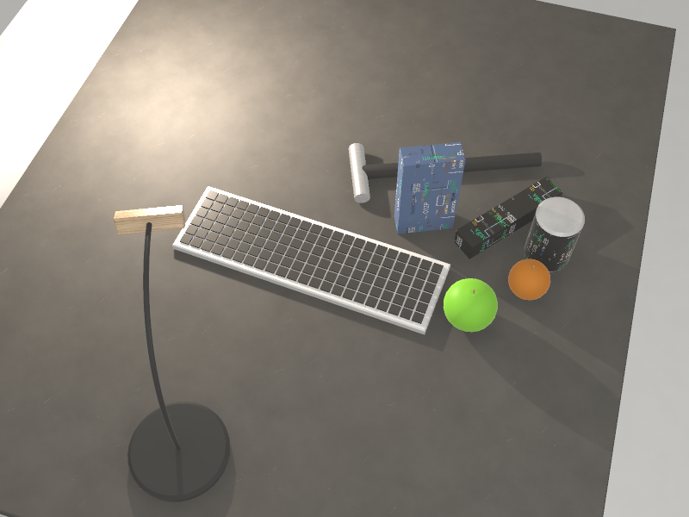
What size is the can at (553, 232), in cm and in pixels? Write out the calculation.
Real span: about 10.7 cm
Endpoints: (541, 262), (567, 199)
Apparent span = sqrt((567 - 541)^2 + (262 - 199)^2) = 68 px
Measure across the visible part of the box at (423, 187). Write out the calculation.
Real span: about 10.1 cm
Endpoints: (396, 185), (459, 190)
Apparent span = sqrt((459 - 396)^2 + (190 - 185)^2) = 63 px
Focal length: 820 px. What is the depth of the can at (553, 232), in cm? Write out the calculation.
Distance from the camera = focal length * real span / apparent span = 820 * 10.7 / 68 = 129.0 cm
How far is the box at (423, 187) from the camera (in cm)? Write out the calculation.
Distance from the camera = focal length * real span / apparent span = 820 * 10.1 / 63 = 131.5 cm
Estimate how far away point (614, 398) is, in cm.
120.8
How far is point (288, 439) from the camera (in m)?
1.178
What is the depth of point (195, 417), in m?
1.177
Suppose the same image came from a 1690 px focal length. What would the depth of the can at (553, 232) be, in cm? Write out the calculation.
Distance from the camera = focal length * real span / apparent span = 1690 * 10.7 / 68 = 265.9 cm
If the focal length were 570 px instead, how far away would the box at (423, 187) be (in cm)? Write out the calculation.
Distance from the camera = focal length * real span / apparent span = 570 * 10.1 / 63 = 91.4 cm
